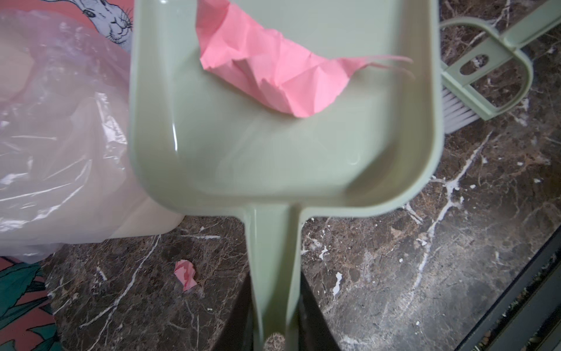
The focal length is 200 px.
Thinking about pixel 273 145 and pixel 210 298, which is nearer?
pixel 273 145

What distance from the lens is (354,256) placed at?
300 millimetres

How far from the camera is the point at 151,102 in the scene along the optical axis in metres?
0.090

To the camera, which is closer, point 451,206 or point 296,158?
point 296,158

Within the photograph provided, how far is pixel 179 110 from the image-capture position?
10.1 centimetres

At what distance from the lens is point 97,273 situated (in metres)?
0.410

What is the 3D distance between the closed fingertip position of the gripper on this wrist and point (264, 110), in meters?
0.078

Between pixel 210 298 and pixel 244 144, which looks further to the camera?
pixel 210 298

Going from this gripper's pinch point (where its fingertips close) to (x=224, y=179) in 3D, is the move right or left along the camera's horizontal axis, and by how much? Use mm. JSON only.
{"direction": "left", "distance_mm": 24}

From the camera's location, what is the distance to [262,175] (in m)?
0.097

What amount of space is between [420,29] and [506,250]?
0.339 m

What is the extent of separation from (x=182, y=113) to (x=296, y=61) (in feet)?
0.202

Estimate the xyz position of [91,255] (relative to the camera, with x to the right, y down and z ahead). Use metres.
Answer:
(-0.399, 0.174, 0.427)

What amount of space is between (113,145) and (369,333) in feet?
1.247

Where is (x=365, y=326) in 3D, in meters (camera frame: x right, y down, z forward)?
(0.126, 0.204, 0.274)

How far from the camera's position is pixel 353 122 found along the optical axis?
0.092 m

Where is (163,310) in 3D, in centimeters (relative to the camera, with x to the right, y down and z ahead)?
(-20.1, 23.6, 35.4)

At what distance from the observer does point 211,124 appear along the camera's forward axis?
10.0cm

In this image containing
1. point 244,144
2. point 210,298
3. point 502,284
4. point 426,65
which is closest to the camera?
point 426,65

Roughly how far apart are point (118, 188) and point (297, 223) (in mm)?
216

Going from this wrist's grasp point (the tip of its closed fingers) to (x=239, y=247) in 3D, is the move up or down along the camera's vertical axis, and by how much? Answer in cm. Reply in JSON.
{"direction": "down", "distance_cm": 7.7}

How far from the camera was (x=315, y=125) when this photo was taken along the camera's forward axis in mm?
95

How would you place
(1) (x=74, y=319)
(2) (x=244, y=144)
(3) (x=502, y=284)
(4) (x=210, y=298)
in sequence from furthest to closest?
(1) (x=74, y=319), (4) (x=210, y=298), (3) (x=502, y=284), (2) (x=244, y=144)

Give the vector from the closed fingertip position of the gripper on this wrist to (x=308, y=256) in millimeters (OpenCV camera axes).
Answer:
(54, 79, 222)

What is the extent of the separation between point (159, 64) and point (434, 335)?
0.394 metres

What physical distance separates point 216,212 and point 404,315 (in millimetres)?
323

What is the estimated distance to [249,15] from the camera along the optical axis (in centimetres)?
9.9
